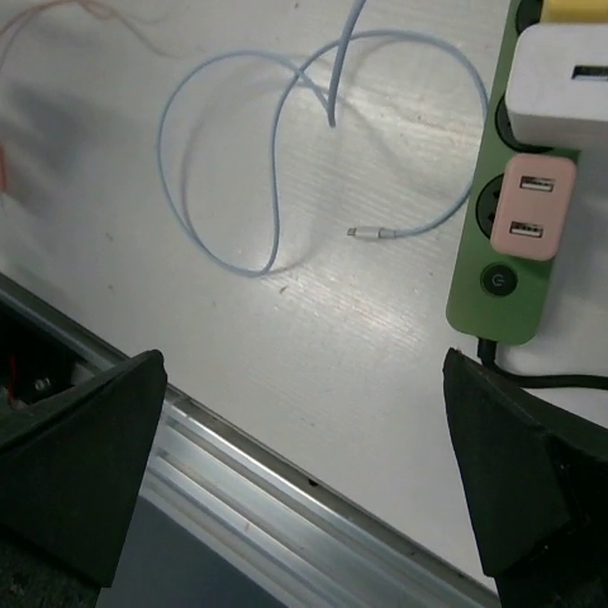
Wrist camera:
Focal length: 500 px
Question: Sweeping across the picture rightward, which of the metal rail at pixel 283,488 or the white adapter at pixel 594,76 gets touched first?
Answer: the metal rail

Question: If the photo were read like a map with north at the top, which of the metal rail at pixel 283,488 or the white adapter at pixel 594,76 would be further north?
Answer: the white adapter

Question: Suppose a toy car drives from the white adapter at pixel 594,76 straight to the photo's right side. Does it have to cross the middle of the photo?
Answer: no

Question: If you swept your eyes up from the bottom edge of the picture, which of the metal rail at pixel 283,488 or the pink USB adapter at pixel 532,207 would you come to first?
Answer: the metal rail

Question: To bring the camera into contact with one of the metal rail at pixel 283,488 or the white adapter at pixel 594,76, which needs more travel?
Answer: the metal rail

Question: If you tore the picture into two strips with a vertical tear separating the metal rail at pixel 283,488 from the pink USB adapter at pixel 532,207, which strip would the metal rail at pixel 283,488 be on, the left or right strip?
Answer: left

